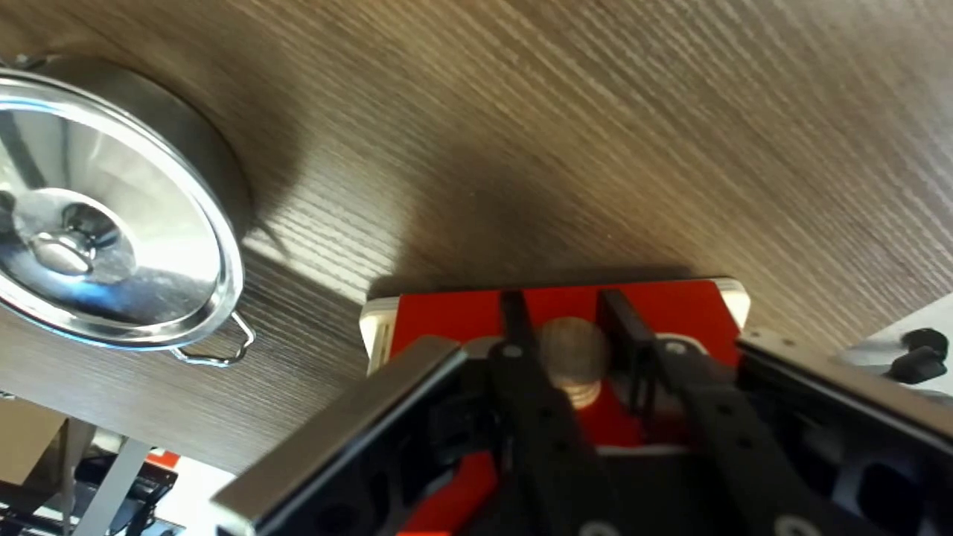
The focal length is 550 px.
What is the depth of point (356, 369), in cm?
25.5
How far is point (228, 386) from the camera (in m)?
0.268
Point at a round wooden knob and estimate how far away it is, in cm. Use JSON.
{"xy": [573, 350], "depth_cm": 17.0}
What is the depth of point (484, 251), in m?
0.207
